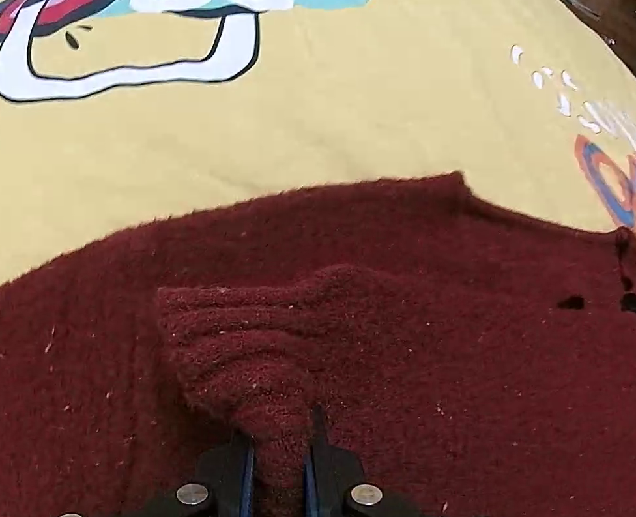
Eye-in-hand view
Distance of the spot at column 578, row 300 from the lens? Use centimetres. In this image, the depth of the spot at column 578, row 300 is roughly 21.1 centimetres.
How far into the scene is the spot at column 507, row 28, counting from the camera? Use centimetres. The spot at column 507, row 28 has a depth from the camera of 44.0 centimetres.
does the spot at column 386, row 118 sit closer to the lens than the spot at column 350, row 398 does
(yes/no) no
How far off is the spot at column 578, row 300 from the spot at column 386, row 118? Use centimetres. The spot at column 578, row 300 lies at a distance from the spot at column 386, row 118 of about 17.3 centimetres.
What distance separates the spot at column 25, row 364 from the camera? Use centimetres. The camera's distance to the spot at column 25, row 364 comes out to 13.6 centimetres.
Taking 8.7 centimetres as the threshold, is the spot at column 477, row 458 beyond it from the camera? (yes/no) yes
